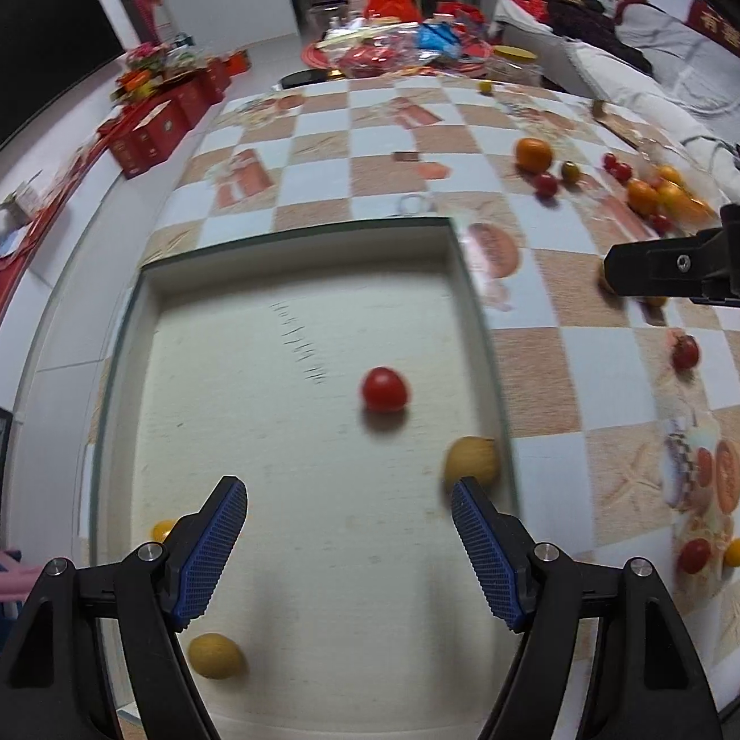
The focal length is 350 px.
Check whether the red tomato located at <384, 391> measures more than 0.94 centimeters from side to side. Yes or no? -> Yes.
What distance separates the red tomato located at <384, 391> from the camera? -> The depth is 16.5 centimeters.
